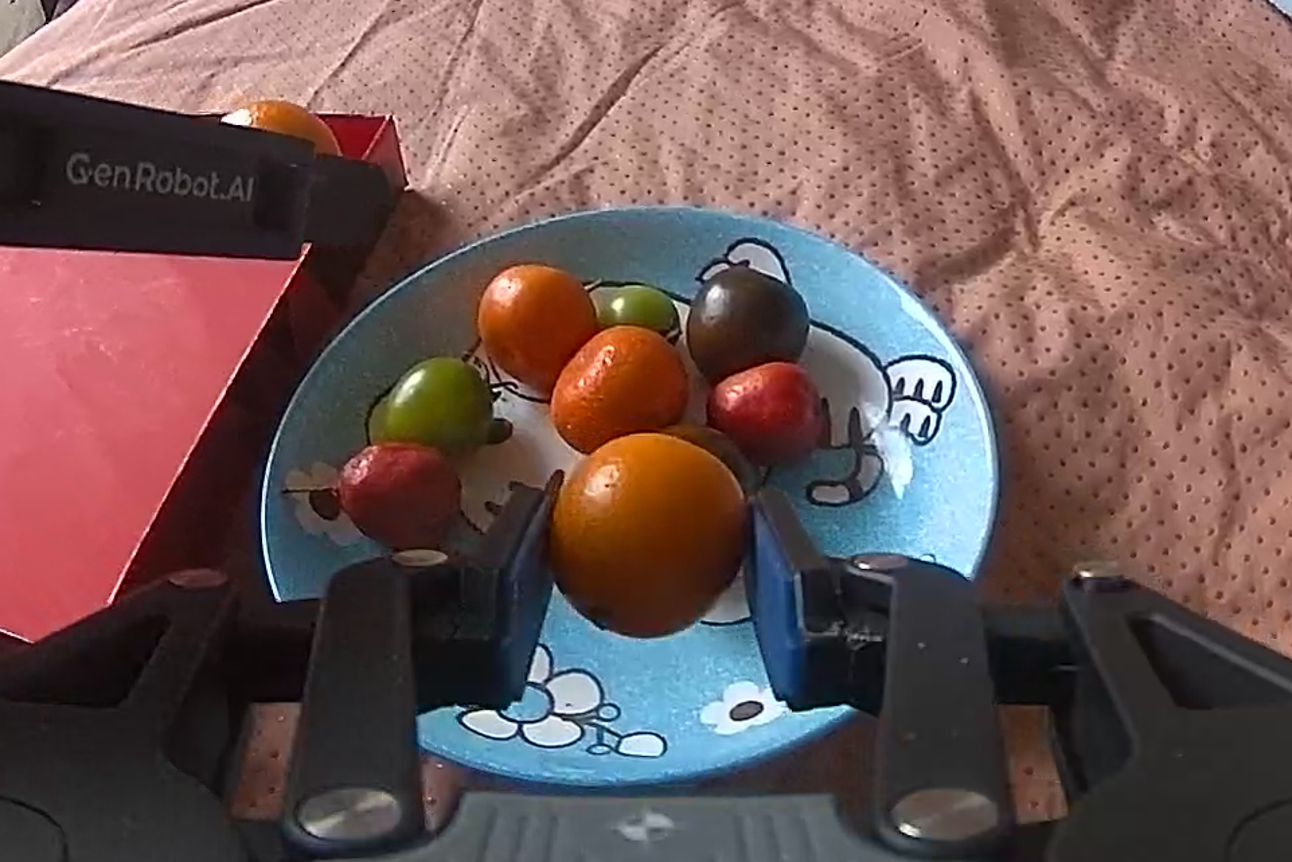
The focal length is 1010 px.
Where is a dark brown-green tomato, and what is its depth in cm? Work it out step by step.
Position in the image: (745, 319)
Endpoints: (686, 335), (802, 302)
Size in the image = √((802 - 686)² + (335 - 302)²) = 121 px
True size ≈ 3.6 cm
Depth = focal length × true size / size in the image = 1010 × 3.6 / 121 = 30.0 cm
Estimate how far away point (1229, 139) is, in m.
0.364
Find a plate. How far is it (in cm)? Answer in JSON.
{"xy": [686, 708], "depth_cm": 23.3}
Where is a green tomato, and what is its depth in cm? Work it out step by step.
Position in the image: (438, 404)
Endpoints: (384, 396), (491, 411)
Size in the image = √((491 - 384)² + (411 - 396)²) = 108 px
True size ≈ 3.2 cm
Depth = focal length × true size / size in the image = 1010 × 3.2 / 108 = 29.9 cm
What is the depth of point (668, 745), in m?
0.218
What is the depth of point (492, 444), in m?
0.306
